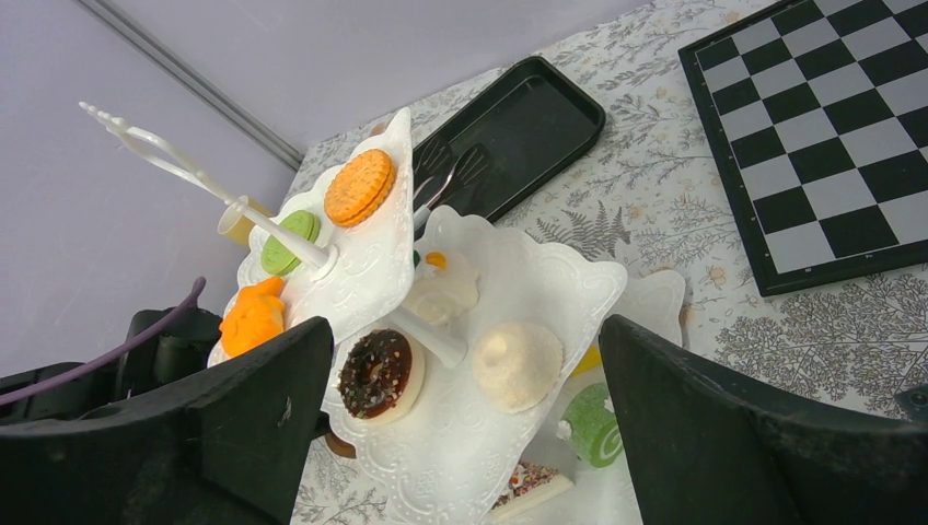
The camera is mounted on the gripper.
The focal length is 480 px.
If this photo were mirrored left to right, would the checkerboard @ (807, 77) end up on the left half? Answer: yes
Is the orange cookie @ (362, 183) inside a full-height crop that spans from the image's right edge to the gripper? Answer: no
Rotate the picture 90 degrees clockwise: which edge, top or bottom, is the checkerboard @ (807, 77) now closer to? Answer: bottom
